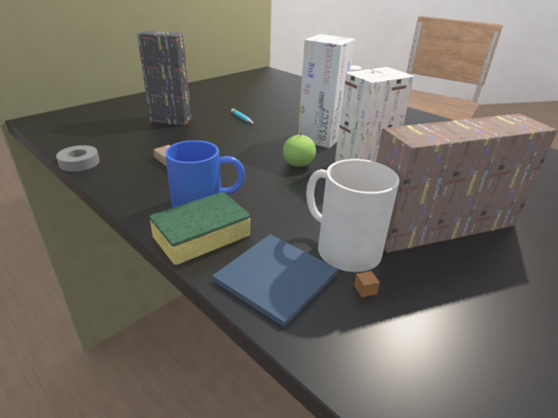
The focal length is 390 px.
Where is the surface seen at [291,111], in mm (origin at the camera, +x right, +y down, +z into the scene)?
(30, -243, 980)

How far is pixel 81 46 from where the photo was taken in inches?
35.89

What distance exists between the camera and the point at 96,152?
0.704 m

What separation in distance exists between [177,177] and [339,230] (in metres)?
0.235

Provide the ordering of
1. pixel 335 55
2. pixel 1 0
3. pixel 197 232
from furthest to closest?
pixel 1 0, pixel 335 55, pixel 197 232

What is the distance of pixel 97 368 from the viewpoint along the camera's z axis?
1.238m

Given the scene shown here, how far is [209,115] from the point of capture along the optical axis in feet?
3.054

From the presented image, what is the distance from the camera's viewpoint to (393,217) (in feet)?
1.639

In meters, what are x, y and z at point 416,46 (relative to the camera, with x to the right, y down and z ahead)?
(0.761, -0.904, 2.188)

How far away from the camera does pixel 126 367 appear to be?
124.6 cm

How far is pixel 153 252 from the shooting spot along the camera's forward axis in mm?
512

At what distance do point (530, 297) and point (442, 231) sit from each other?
5.03 inches

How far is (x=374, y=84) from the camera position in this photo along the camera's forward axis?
2.038 feet

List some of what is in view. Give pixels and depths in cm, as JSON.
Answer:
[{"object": "mug", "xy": [354, 212], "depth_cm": 44.7}, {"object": "sponge", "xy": [199, 226], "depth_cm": 50.2}, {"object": "box", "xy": [461, 175], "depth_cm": 49.4}]

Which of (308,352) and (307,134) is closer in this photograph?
(308,352)

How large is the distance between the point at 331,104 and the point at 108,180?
426 mm

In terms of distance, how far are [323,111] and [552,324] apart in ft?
1.670

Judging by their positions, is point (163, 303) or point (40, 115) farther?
point (163, 303)
